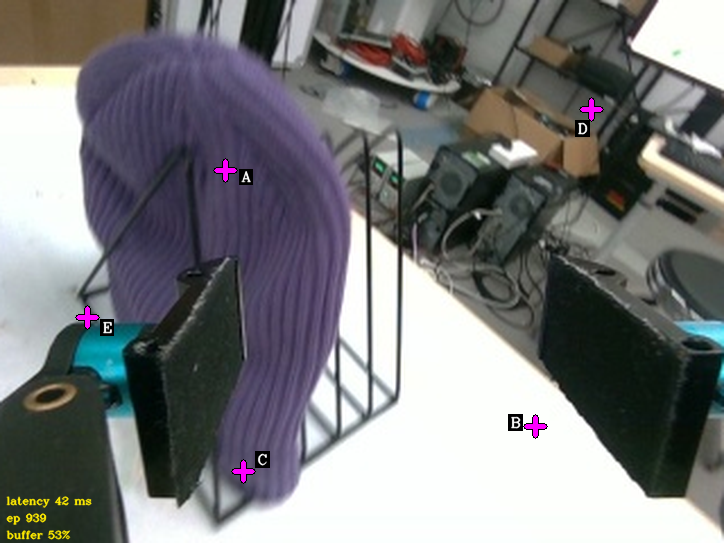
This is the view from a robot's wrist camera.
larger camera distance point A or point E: Point E.
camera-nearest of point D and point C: Point C.
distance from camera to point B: 411 mm.
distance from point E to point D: 3056 mm.
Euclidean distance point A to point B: 335 mm.
